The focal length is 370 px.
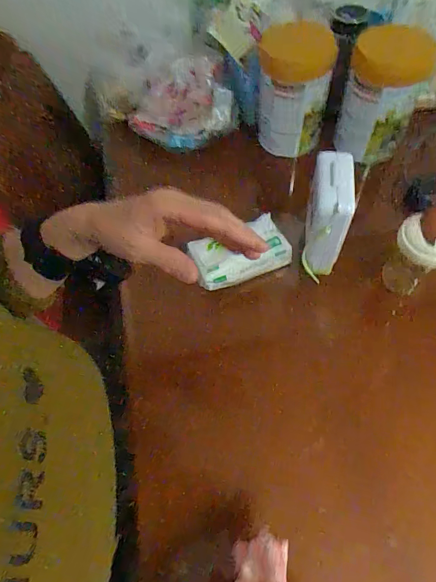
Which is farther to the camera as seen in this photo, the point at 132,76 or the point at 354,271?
the point at 132,76

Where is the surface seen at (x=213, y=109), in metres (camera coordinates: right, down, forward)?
(-0.008, -0.354, 0.725)

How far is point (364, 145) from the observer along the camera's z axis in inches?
28.37

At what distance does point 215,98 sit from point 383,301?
0.50 m

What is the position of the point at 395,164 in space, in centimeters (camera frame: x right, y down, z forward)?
(34.9, -24.8, 73.0)

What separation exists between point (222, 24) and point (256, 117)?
176 millimetres

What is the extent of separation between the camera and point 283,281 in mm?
637

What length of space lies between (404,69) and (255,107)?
25.8cm

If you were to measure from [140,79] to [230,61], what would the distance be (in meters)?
0.19

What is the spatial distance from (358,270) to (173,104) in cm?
48.4

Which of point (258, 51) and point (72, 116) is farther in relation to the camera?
point (72, 116)

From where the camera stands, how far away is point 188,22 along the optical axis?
698mm

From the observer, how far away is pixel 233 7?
658mm

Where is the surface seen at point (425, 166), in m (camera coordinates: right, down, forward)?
(0.399, -0.239, 0.716)

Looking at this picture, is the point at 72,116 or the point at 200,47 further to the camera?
the point at 72,116

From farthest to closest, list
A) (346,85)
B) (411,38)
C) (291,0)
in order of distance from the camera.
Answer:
(291,0), (346,85), (411,38)

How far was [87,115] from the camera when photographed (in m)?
0.84

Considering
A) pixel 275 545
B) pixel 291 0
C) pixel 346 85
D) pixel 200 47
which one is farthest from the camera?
pixel 291 0

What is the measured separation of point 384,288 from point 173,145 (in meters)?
0.50

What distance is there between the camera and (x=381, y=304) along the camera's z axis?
620mm

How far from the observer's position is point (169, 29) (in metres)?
0.71

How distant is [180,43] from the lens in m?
0.72

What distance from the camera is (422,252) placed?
1.605ft
